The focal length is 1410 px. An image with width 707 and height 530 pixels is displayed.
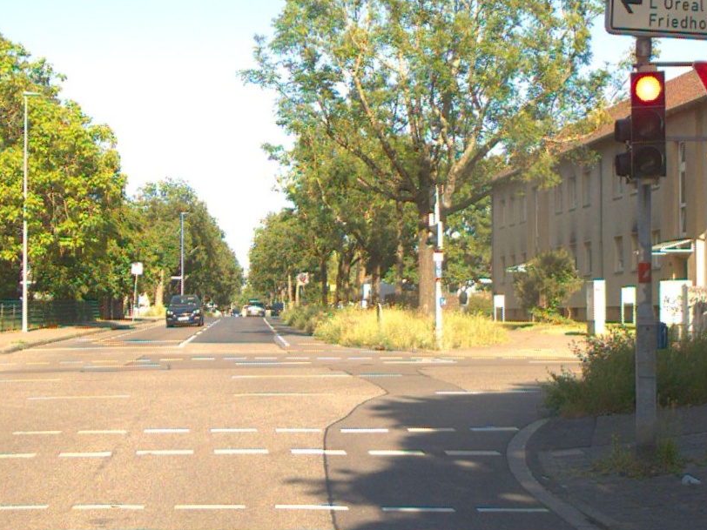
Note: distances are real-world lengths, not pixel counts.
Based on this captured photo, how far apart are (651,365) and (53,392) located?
9201mm

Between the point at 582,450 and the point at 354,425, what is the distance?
3.39 metres

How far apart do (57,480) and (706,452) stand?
5.38m

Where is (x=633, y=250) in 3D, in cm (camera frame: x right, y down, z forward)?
(1059, -54, 5385)

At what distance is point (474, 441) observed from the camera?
13.9 meters

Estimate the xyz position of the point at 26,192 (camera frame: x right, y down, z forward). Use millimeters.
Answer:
(-12378, -2596, 52736)

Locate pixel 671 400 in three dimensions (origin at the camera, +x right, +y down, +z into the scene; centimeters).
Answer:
(354, 144, 1582)

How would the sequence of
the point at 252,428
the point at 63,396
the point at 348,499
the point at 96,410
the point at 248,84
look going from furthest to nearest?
the point at 248,84, the point at 63,396, the point at 96,410, the point at 252,428, the point at 348,499

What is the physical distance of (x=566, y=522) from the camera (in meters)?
9.31

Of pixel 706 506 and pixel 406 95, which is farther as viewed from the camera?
pixel 406 95

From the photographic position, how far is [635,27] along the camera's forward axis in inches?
450

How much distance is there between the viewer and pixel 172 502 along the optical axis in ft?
32.1

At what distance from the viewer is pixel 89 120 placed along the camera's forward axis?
62.3 meters

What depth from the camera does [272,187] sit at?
76.0m

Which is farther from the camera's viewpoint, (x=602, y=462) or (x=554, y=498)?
(x=602, y=462)

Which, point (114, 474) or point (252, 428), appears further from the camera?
point (252, 428)

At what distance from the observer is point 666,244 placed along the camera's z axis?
154ft

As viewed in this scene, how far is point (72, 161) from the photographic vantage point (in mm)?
54187

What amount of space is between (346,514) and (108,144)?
1795 inches

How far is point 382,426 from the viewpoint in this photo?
50.6ft

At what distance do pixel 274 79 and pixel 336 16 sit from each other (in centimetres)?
307

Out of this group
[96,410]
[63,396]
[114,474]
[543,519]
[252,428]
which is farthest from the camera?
[63,396]

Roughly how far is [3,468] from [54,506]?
2476mm
